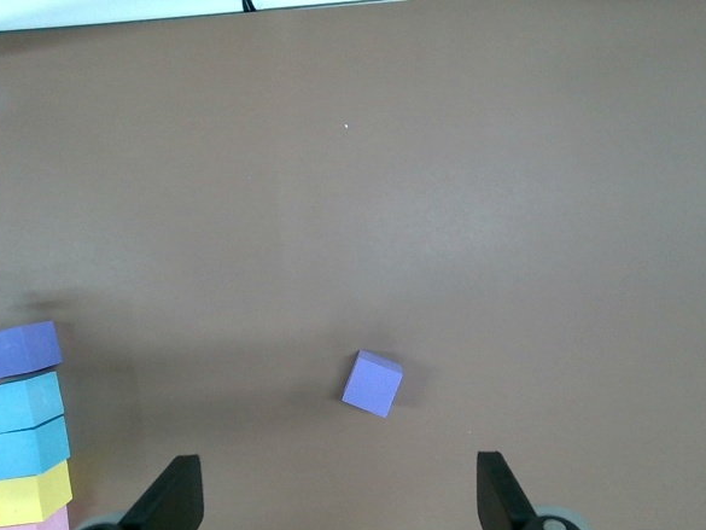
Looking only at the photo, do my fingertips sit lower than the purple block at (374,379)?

Yes.

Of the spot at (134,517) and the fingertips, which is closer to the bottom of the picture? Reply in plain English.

The spot at (134,517) is closer to the bottom edge than the fingertips.

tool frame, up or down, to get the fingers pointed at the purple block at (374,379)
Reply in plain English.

In the gripper frame, the vertical direction toward the purple block at (374,379) is down.

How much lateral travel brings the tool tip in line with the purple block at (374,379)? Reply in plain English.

The off-center distance of the purple block at (374,379) from the gripper centerline is 19 millimetres to the right.

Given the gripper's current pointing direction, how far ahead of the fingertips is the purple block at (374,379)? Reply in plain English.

The axial distance from the jaws to the purple block at (374,379) is 415 millimetres.

